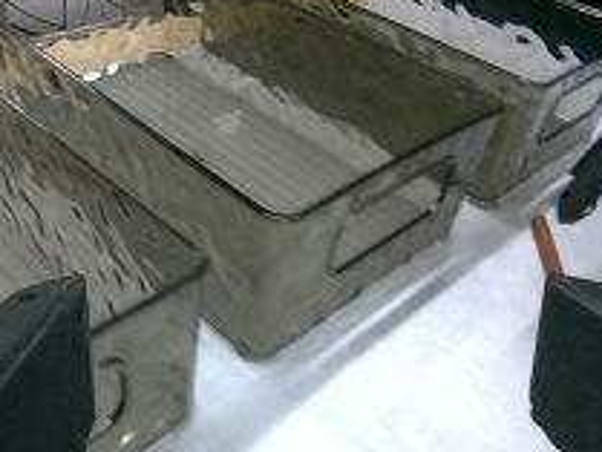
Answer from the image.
depth to the spot at pixel (128, 280): 0.226m
depth to the spot at pixel (168, 87): 0.424m
depth to the spot at pixel (252, 33): 0.401m
depth to the spot at pixel (468, 136): 0.283m
